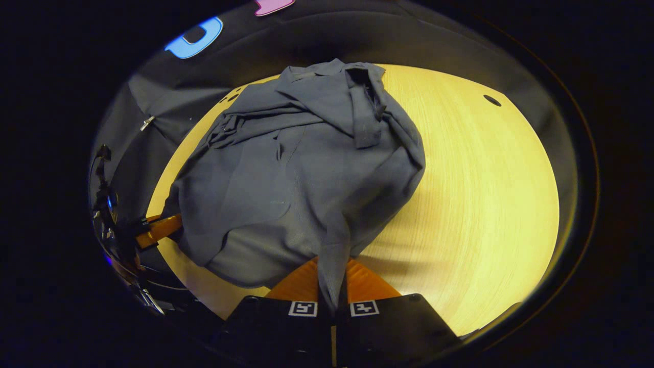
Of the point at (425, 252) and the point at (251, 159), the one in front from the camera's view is the point at (425, 252).
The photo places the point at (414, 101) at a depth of 9 in.
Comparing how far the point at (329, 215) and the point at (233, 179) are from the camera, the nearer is the point at (329, 215).
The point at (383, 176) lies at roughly 6 in from the camera.
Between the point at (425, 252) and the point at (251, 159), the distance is 10 in.
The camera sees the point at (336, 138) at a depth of 8 in.
